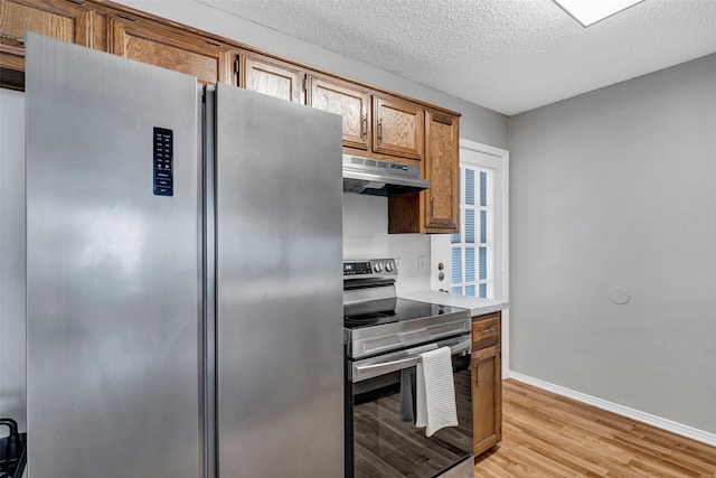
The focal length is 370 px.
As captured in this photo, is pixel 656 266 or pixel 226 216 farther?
pixel 656 266

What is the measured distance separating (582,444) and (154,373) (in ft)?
8.75

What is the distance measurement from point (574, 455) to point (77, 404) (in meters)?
2.66

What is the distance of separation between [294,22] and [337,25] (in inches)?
9.5

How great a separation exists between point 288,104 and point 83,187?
2.24ft

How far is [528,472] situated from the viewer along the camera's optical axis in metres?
2.15

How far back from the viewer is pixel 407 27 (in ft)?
6.98

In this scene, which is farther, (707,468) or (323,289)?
(707,468)

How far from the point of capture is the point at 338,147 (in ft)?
4.78

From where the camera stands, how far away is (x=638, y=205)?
9.09 feet

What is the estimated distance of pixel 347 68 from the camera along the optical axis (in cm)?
249

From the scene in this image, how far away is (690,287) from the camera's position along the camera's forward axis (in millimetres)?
2527

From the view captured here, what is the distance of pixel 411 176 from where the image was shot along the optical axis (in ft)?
7.34

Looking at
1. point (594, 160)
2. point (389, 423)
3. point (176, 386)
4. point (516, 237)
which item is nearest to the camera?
point (176, 386)

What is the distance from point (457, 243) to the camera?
3.25 meters

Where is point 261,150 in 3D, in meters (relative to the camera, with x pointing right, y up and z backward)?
(-0.33, 0.30, -1.24)

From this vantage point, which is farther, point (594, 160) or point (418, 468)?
point (594, 160)

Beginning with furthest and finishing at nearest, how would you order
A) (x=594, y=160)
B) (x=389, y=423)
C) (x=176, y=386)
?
(x=594, y=160)
(x=389, y=423)
(x=176, y=386)

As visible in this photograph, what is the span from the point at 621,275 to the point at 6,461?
3624mm

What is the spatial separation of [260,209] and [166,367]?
54 centimetres

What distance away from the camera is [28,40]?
2.89 ft

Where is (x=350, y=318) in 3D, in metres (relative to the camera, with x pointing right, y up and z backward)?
(-0.04, -0.42, -1.92)

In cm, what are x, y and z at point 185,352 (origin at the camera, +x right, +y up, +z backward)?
(-51, -33, -107)
